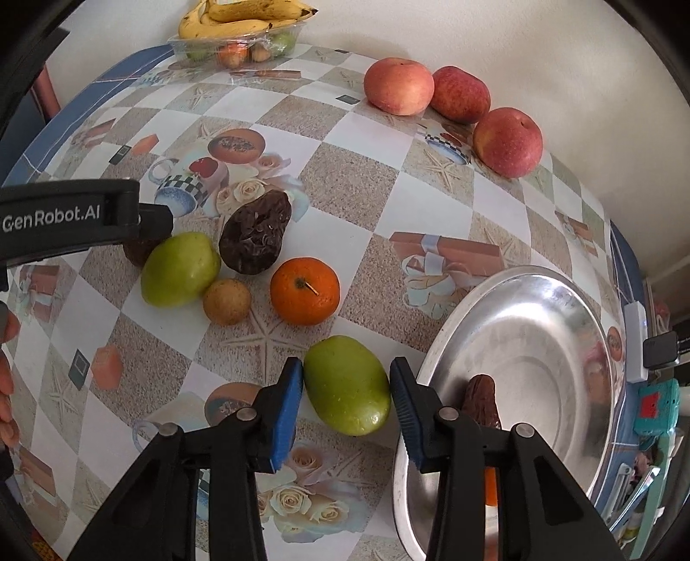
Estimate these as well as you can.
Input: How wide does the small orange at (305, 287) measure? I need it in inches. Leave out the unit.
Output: 1.4
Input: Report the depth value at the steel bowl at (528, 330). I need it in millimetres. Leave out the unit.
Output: 173
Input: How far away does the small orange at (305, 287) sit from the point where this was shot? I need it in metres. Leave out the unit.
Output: 0.130
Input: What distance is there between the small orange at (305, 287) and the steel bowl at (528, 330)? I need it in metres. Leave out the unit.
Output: 0.174
